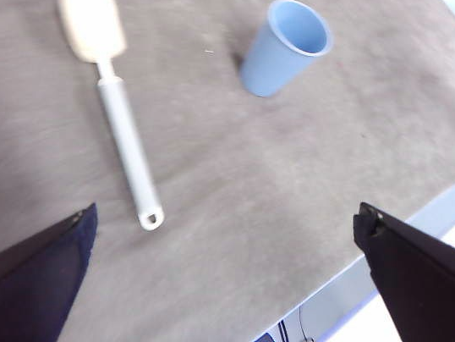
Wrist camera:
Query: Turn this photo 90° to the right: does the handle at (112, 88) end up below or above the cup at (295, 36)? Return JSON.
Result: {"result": "above"}
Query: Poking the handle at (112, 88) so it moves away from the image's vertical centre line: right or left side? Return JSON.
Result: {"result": "right"}
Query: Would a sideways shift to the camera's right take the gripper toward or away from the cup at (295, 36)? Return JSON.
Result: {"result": "toward"}
